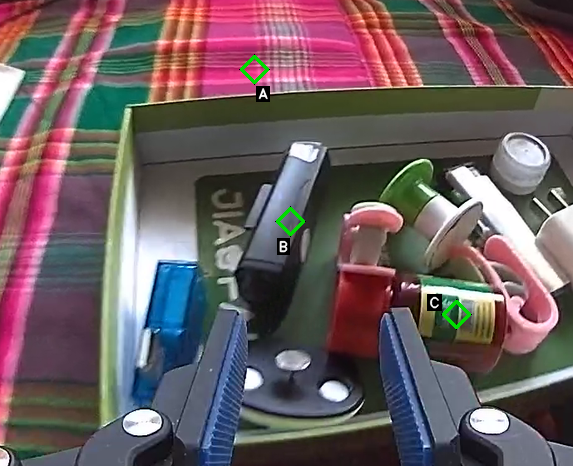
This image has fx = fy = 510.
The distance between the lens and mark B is 184 millimetres.
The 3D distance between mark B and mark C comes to 67 millimetres.
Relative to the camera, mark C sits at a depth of 155 millimetres.
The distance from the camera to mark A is 293 millimetres.
